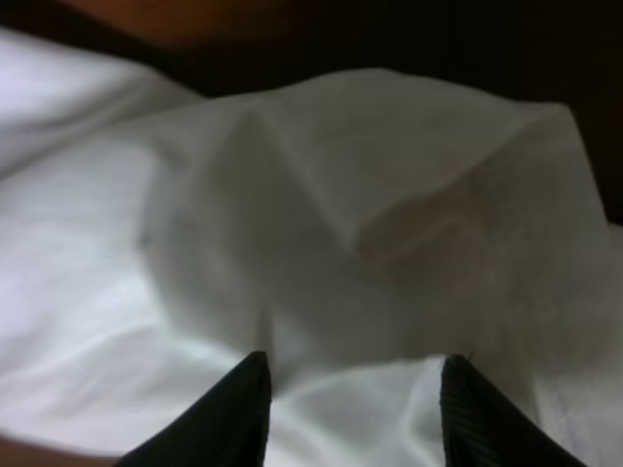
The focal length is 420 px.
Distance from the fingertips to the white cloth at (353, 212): 3.9 cm.
